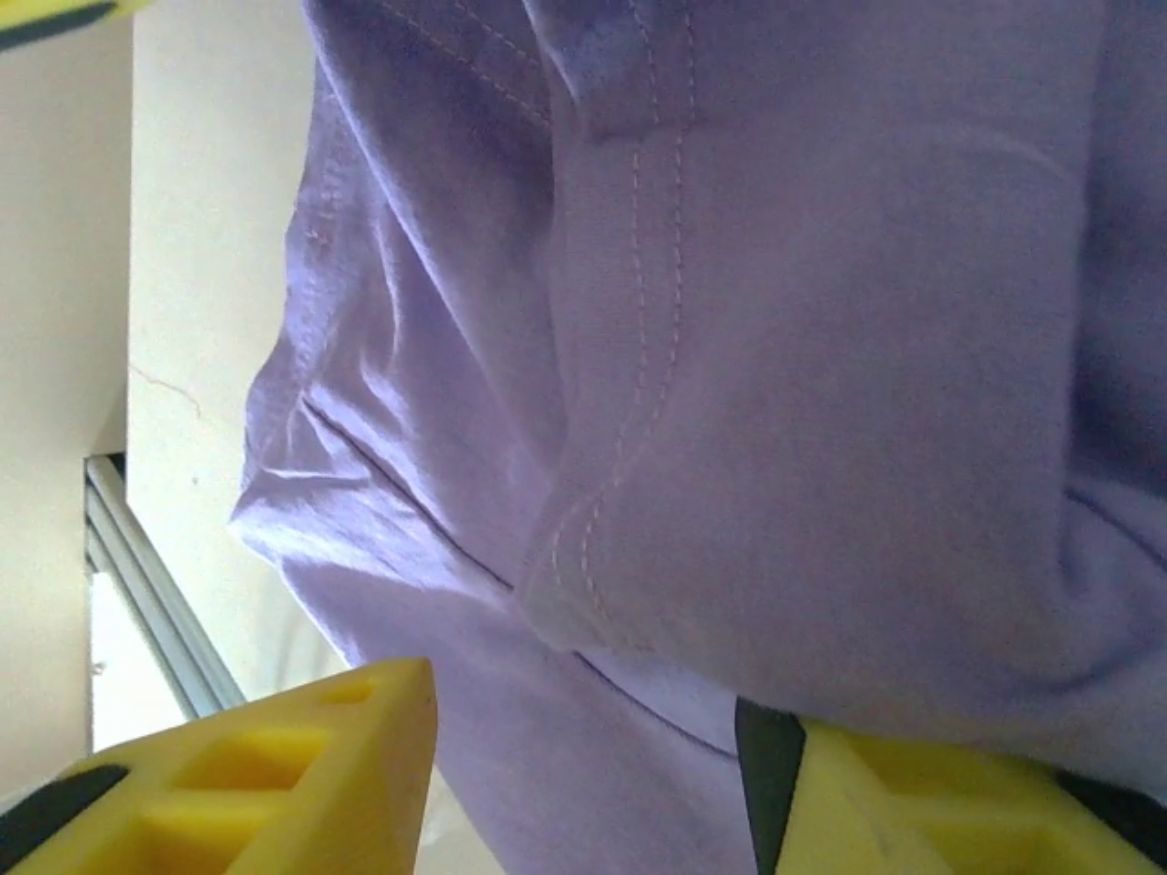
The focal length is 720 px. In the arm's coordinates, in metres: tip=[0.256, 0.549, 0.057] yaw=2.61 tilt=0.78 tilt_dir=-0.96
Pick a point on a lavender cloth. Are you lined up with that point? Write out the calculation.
Lavender cloth: at (722, 345)
Going straight down, the gripper lands at: (616, 679)
Gap right in the image ≈ 0.015 m
Gap up in the image ≈ 0.046 m
Image right, in the arm's axes = (cos(yaw), sin(yaw)) = (cos(2.61), sin(2.61)) = (-0.862, 0.507)
Image up, in the arm's axes = (-sin(yaw), cos(yaw)) = (-0.507, -0.862)
Move = gap right × image right + gap up × image up = 0.015 × (-0.862, 0.507) + 0.046 × (-0.507, -0.862) = (-0.036, -0.032) m
Target = tip + move = (0.256, 0.549) + (-0.036, -0.032) = (0.220, 0.517) m
Distance to move = √((-0.036)² + (-0.032)²) = 0.048 m
Lined up (within 0.02 m)? 0.048 ≥ 0.02, so no
